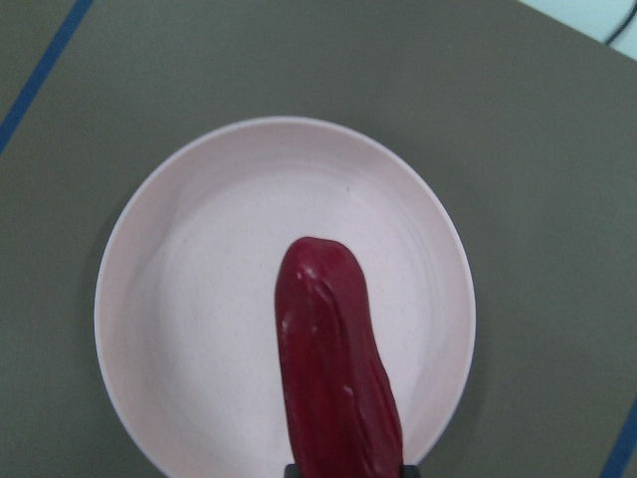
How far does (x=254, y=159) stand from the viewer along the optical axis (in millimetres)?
268

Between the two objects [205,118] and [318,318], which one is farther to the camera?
[205,118]

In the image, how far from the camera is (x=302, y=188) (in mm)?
271

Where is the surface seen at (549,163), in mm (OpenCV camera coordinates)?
(135, -46, 271)

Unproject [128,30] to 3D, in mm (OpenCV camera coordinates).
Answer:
(-121, -134, 293)

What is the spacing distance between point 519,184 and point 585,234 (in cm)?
4.7

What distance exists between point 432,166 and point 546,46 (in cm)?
10.2

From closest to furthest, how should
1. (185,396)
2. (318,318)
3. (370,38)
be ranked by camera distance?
(318,318), (185,396), (370,38)

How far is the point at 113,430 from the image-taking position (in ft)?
0.882

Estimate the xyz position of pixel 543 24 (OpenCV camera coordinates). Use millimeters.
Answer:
(137, -132, 280)

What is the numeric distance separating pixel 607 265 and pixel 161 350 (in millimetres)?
259

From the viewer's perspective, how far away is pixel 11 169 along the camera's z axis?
288 millimetres

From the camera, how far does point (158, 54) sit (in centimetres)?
29.1

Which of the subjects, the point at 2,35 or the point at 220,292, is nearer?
the point at 220,292

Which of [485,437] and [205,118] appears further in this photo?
[205,118]

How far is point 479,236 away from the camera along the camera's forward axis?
0.269 m

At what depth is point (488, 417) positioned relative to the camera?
258 mm

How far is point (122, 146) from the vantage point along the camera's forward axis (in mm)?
286

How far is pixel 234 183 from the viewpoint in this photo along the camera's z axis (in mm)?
272

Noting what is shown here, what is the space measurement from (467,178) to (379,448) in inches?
7.15

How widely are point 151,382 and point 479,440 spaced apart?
18.5 cm

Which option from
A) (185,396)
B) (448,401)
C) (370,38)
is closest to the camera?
(448,401)
